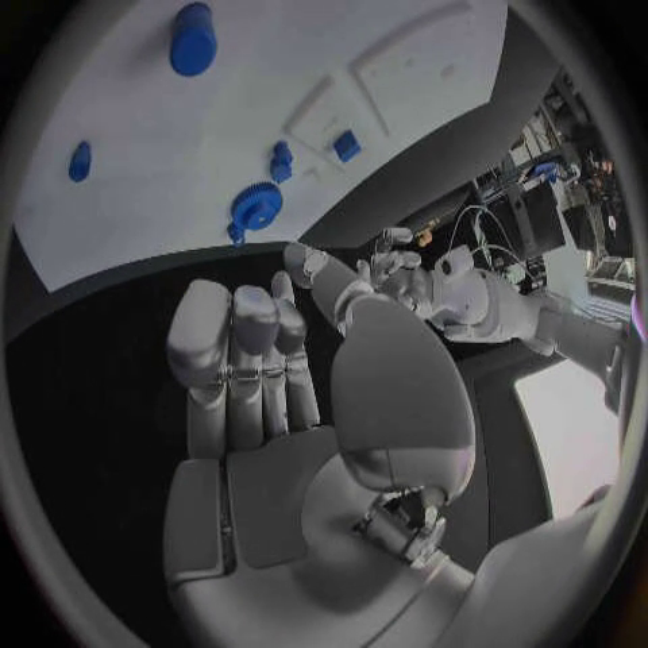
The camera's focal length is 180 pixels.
| viewer distance to the gear | 174 mm |
